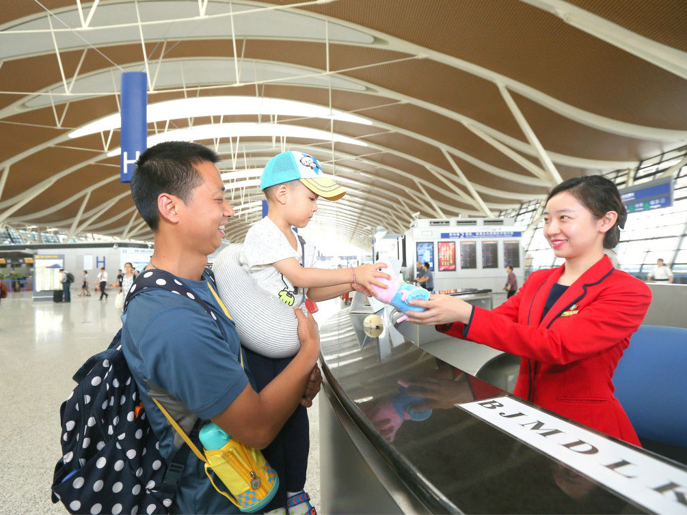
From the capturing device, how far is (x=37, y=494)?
113 inches

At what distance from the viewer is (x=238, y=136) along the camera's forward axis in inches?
986

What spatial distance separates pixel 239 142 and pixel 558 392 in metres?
29.6

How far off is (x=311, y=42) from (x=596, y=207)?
1514cm

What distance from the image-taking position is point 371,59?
15.6 m

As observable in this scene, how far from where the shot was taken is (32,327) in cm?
1137

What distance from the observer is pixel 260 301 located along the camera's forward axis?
61.9 inches

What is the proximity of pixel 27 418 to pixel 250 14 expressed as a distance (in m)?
13.4

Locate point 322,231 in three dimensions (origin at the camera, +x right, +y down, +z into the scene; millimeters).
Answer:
(-3946, -4769, 78910)

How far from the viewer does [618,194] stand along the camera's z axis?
5.78ft

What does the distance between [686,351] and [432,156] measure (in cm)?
2445

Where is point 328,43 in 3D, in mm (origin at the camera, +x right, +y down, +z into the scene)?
(-518, -7354, 14574)

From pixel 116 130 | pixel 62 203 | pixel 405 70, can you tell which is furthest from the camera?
pixel 62 203

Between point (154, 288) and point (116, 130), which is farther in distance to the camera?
point (116, 130)

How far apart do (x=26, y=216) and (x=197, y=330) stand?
41.4 meters

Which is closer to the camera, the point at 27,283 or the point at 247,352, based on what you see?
the point at 247,352

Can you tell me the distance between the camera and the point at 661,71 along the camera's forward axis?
1240cm

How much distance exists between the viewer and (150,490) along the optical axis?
110 centimetres

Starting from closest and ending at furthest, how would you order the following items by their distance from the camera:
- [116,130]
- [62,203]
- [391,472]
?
[391,472] < [116,130] < [62,203]

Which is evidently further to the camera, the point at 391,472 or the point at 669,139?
the point at 669,139

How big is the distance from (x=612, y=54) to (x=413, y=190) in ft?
75.3

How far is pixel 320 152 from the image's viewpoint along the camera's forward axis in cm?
2882

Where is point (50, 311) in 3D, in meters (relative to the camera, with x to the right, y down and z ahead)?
(-11.13, 2.06, 16.04)
